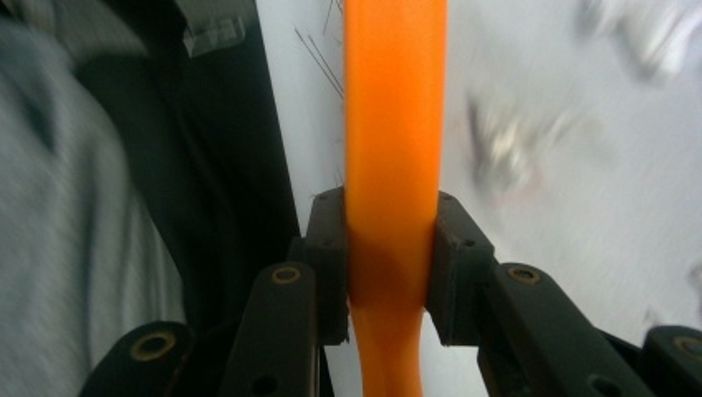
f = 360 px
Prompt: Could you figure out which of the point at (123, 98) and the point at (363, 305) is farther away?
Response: the point at (123, 98)

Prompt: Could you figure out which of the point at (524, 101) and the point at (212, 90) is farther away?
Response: the point at (212, 90)

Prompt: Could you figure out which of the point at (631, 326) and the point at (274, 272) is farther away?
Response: the point at (631, 326)

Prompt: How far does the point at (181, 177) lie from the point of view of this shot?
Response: 0.263 m

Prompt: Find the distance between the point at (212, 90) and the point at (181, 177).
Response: 0.069 m

